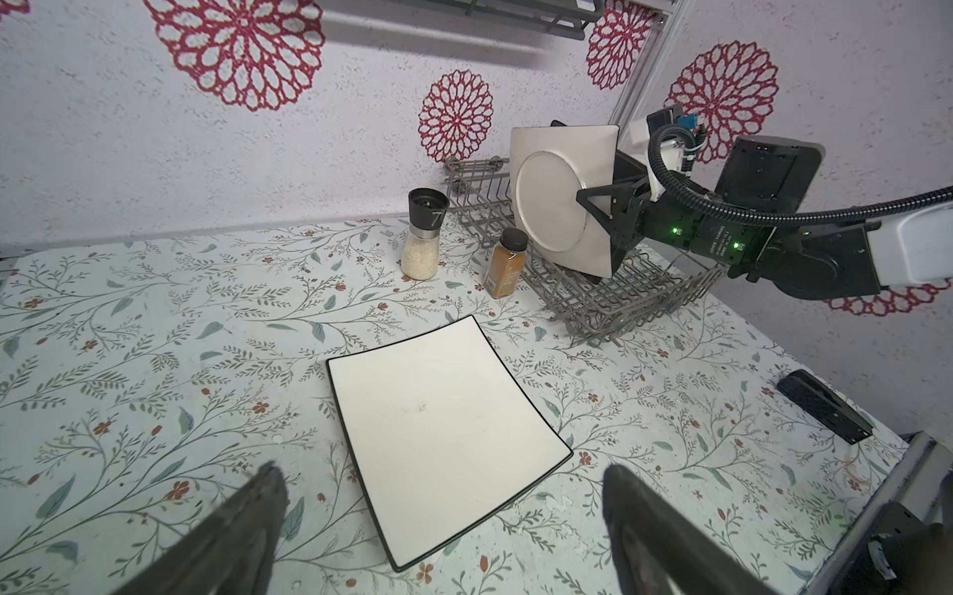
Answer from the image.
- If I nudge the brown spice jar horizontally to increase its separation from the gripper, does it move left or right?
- right
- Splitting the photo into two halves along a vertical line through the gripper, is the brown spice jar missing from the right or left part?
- left
